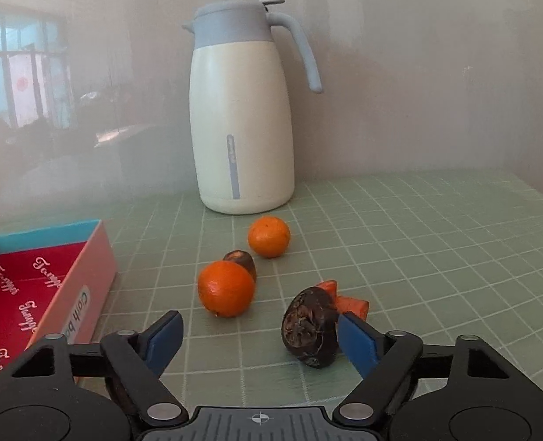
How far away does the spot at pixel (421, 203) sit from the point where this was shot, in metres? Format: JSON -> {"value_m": 0.407}
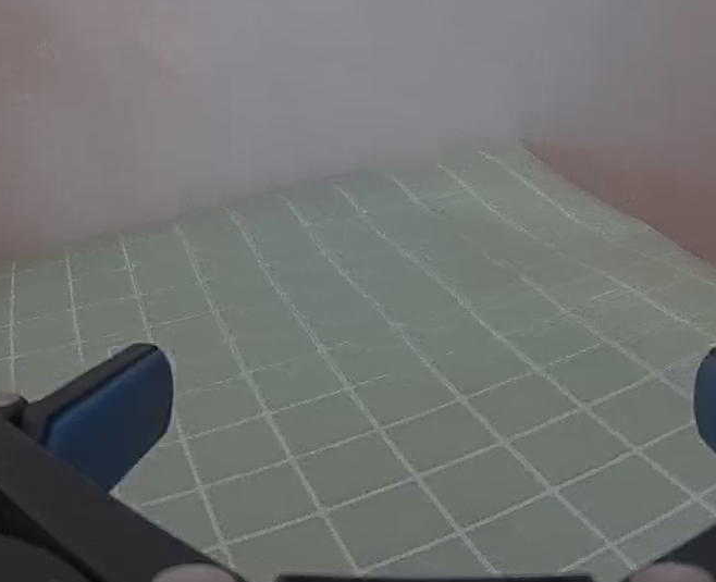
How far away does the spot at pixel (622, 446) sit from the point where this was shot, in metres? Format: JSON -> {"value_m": 0.288}
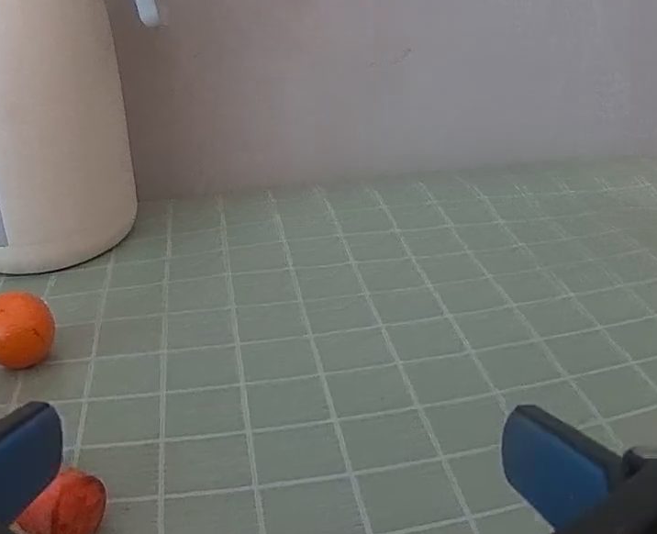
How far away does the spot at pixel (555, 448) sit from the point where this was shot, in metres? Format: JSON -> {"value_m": 0.109}
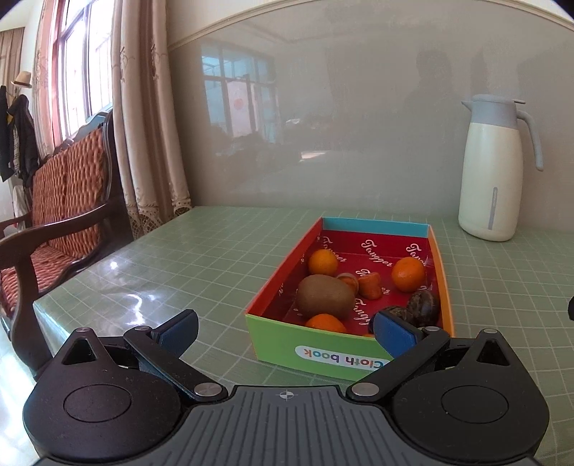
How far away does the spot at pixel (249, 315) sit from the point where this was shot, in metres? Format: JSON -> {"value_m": 0.212}
